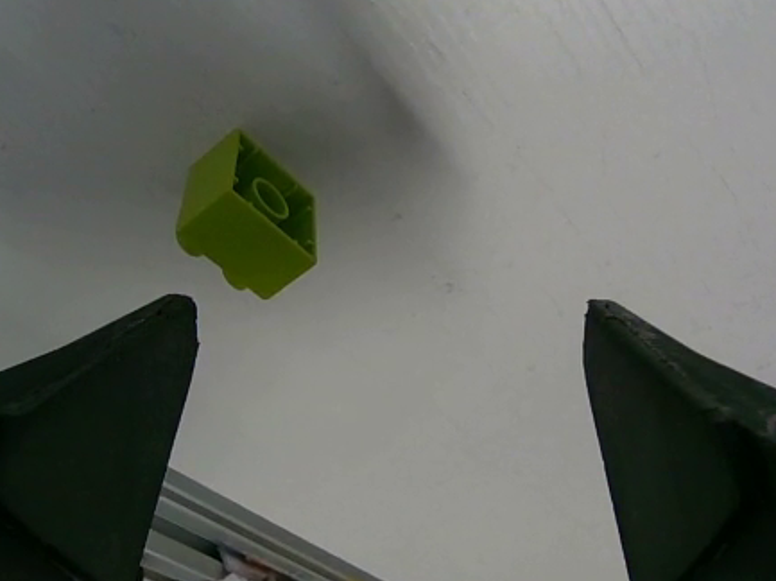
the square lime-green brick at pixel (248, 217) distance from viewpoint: 17.4 centimeters
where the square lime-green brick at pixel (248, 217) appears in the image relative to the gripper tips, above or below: Above
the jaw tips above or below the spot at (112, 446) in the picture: Above
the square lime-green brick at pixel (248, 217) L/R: Left
